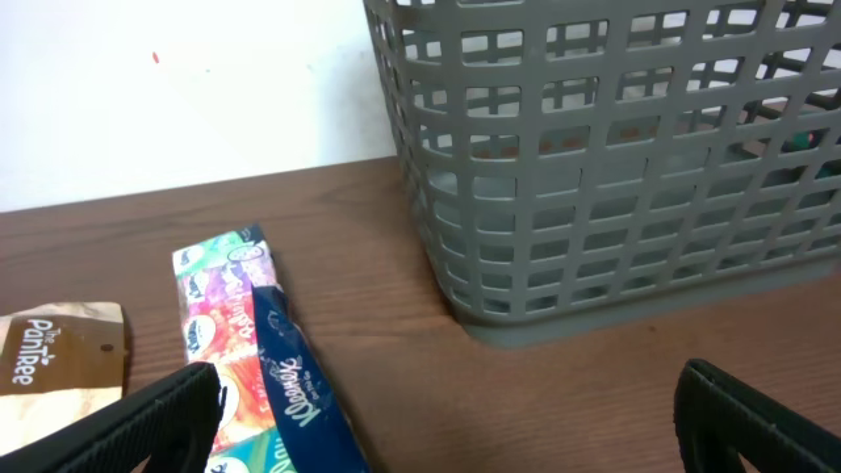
**With respect to the tan Pantree pouch at (x=62, y=342), where is the long Kleenex tissue pack at (x=284, y=432) in depth from the camera: farther or closer? Answer in JSON.**
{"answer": "closer"}

**Pretend the robot grabs the long Kleenex tissue pack at (x=284, y=432) and brings it to the tan Pantree pouch at (x=62, y=342). Does the gripper carry it left or right in the frame? Answer in JSON.**
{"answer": "left"}

**In the camera frame, which vertical direction should the end effector take to avoid the long Kleenex tissue pack at (x=284, y=432): down or up? Answer in JSON.**
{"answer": "up"}

**To place the long Kleenex tissue pack at (x=284, y=432) at the tan Pantree pouch at (x=62, y=342), would a person move it down or up in the picture? Answer in JSON.**
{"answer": "up"}

